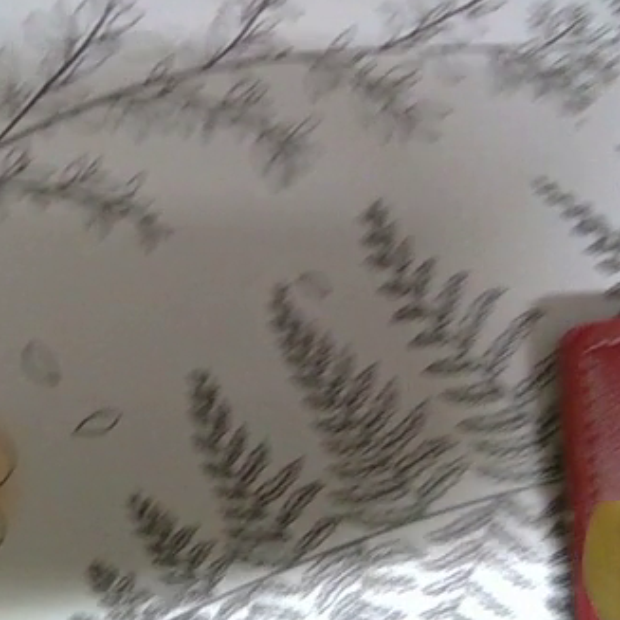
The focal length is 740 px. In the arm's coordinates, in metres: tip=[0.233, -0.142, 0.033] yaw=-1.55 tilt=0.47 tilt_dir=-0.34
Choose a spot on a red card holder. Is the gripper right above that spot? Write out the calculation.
Red card holder: at (603, 353)
Going straight down, the gripper lands at: (250, 477)
Gap right in the picture ≈ 0.056 m
Gap up in the picture ≈ 0.019 m
Picture right, in the arm's axes = (cos(yaw), sin(yaw)) = (cos(-1.55), sin(-1.55)) = (0.021, -1.000)
Picture up, in the arm's axes = (-sin(yaw), cos(yaw)) = (1.000, 0.021)
Move = gap right × picture right + gap up × picture up = 0.056 × (0.021, -1.000) + 0.019 × (1.000, 0.021) = (0.020, -0.056) m
Goal = tip + move = (0.233, -0.142) + (0.020, -0.056) = (0.253, -0.198) m
Distance to move = √(0.020² + (-0.056)²) = 0.059 m
Lined up (within 0.02 m)? 0.059 ≥ 0.02, so no
